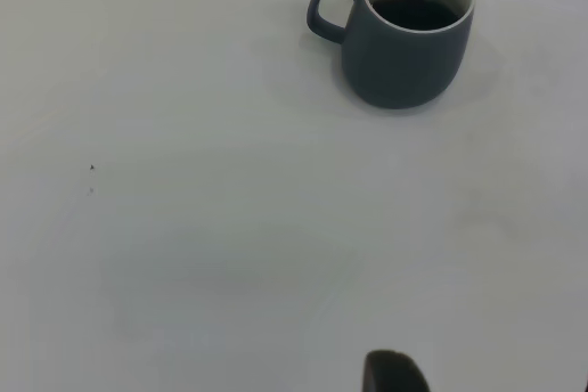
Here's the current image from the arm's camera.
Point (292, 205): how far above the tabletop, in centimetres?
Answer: 0.0 centimeters.
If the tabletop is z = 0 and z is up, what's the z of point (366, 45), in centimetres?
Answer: 5.5 centimeters.
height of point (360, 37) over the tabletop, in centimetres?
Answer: 5.7 centimeters.
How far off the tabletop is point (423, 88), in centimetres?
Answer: 2.6 centimeters.
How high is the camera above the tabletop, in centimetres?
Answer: 47.3 centimeters.
